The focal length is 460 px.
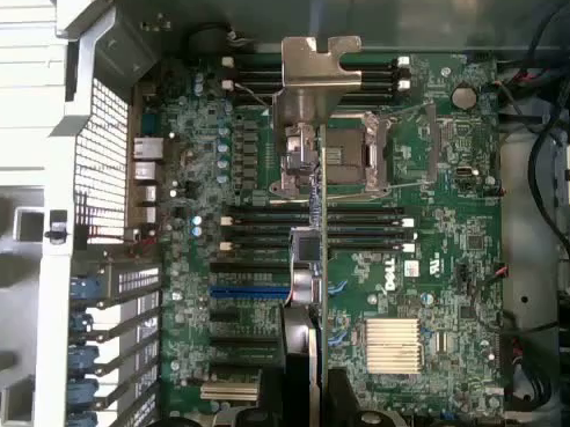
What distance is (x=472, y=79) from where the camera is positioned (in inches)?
15.30

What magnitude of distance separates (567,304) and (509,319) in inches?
2.65

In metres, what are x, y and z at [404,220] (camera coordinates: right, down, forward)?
(0.095, 0.006, 0.363)

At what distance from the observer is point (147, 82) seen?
377 millimetres

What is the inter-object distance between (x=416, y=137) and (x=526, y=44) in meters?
0.112

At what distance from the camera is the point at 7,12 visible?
436mm

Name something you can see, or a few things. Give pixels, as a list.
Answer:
- gpu (307, 265)

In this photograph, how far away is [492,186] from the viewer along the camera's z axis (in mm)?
375

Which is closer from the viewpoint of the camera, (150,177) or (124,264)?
(124,264)

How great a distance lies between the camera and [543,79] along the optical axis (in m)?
0.380

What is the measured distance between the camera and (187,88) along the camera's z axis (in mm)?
400

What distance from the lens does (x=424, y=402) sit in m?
0.368

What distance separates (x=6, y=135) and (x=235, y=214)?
0.244m

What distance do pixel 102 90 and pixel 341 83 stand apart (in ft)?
0.772

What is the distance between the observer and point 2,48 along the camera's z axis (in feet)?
1.427

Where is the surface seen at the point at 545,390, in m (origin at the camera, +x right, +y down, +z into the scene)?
(0.203, 0.139, 0.359)

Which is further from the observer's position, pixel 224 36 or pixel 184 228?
pixel 184 228
